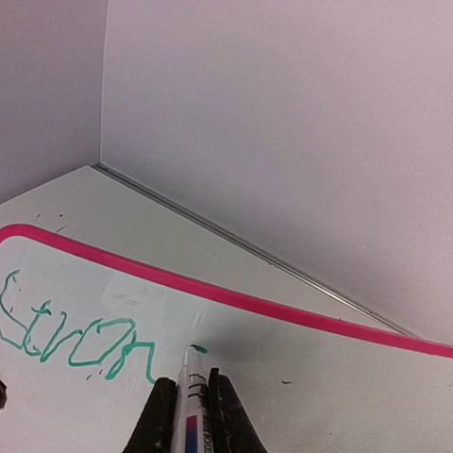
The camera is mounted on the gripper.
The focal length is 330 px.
The white marker located at x=195, y=401 sits 2.0 cm from the gripper's fingertips.
